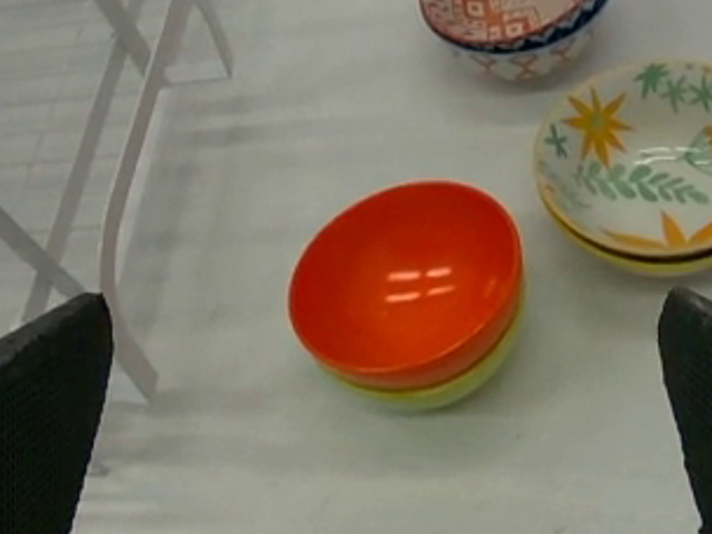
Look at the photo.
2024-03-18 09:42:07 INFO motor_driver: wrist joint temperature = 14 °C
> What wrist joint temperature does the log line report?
The log line reports a wrist joint temperature of 14 °C.
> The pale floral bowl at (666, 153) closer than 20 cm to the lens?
no
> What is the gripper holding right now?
Nothing
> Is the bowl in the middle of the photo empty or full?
The bowl in the middle is empty.
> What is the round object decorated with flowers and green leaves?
A floral patterned bowl
